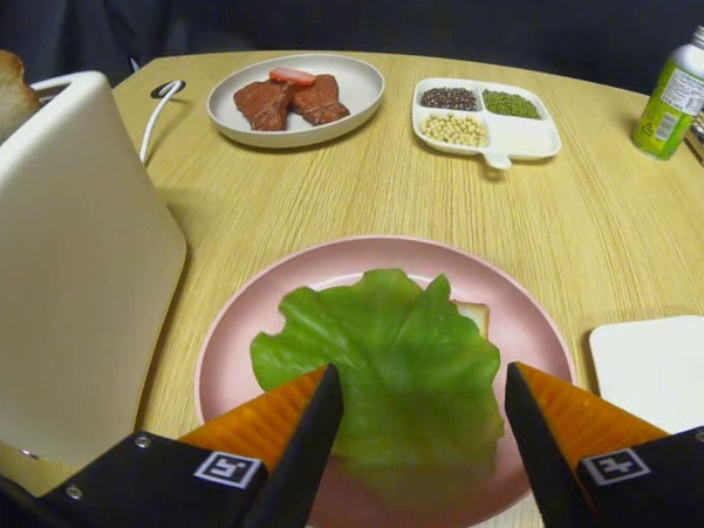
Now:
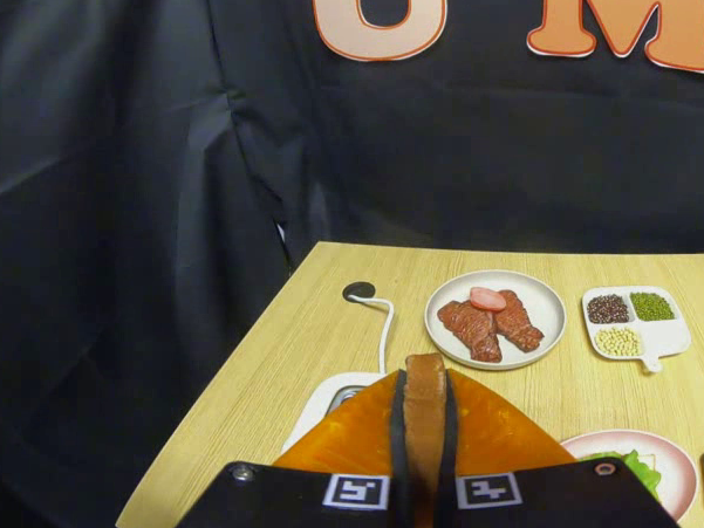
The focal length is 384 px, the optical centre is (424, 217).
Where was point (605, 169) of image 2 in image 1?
out of view
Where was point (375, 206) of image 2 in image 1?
[227, 33]
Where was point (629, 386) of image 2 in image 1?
[462, 192]
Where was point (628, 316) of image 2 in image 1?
[474, 108]
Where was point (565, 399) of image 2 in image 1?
[358, 195]
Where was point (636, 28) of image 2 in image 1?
out of view
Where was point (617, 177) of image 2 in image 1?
out of view
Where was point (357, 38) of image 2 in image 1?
out of view
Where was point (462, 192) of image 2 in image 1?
[311, 6]
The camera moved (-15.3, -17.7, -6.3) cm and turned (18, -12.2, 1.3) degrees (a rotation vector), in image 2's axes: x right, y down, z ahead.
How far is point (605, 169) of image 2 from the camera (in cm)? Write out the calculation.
Same point in image 1: out of view, so can't triangulate
Estimated depth ≈ 67.4 cm
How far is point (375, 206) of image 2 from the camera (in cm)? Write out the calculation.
Same point in image 1: (227, 33)
Lens distortion: too large to triangulate
Estimated depth ≈ 89.4 cm
